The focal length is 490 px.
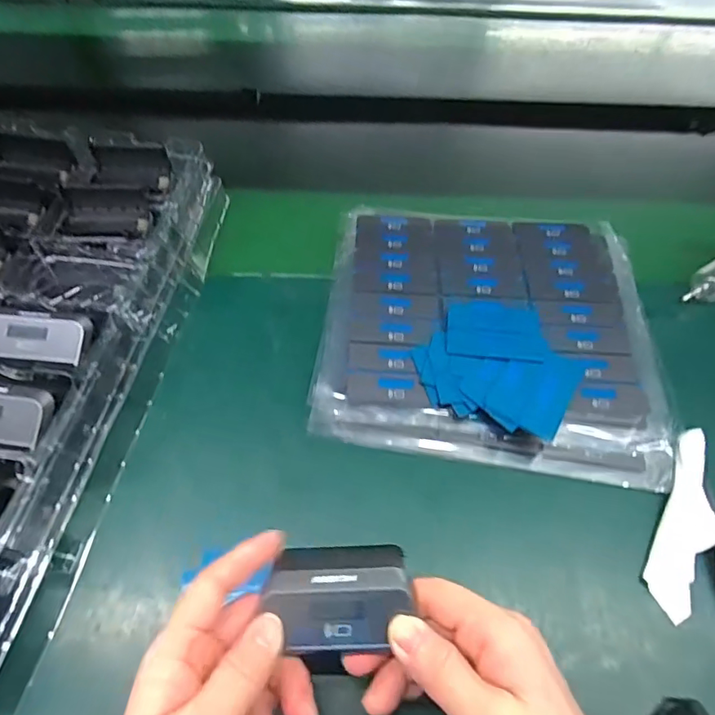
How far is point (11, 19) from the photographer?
2.664 feet

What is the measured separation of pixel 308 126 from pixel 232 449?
1.843ft

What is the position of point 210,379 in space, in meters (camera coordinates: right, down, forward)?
(-0.115, 0.018, 0.381)

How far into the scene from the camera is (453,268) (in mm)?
429

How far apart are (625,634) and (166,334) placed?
0.382m

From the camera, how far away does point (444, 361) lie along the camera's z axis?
36.6 cm

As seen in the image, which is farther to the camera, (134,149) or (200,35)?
(200,35)

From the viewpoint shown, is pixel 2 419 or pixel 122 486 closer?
pixel 2 419

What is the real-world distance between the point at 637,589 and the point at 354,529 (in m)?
0.183

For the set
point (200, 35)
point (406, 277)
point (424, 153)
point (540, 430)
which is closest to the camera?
point (540, 430)

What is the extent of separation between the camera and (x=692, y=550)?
0.316 meters

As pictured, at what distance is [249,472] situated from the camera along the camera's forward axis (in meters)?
0.338

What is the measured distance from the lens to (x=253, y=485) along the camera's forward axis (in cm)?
33.4

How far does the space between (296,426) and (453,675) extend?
7.61 inches

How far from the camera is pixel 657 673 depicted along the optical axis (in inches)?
11.14

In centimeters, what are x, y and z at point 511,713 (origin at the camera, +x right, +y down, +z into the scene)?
(5.8, 13.4, 18.3)

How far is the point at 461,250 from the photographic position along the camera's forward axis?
444mm

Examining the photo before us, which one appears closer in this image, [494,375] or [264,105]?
[494,375]

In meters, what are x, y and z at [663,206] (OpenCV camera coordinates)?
(0.354, -0.174, 0.562)

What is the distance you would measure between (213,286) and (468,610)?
331mm

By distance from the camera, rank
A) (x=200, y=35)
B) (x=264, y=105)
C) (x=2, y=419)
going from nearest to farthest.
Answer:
(x=2, y=419), (x=264, y=105), (x=200, y=35)

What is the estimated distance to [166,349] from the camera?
15.42 inches

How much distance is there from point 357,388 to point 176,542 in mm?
158
